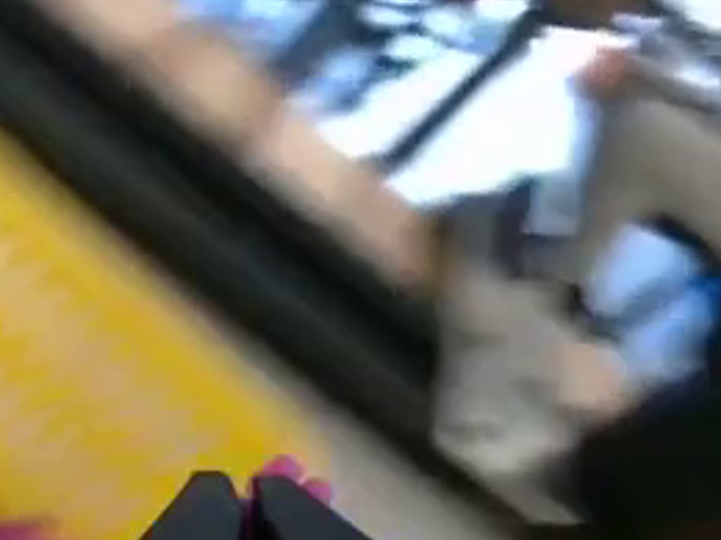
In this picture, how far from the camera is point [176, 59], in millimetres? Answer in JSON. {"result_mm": 356}
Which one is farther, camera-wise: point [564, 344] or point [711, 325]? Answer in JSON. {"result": "point [564, 344]"}
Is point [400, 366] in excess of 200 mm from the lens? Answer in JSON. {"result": true}
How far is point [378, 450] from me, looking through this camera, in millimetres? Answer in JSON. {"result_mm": 297}
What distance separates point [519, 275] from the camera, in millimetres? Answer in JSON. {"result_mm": 418}
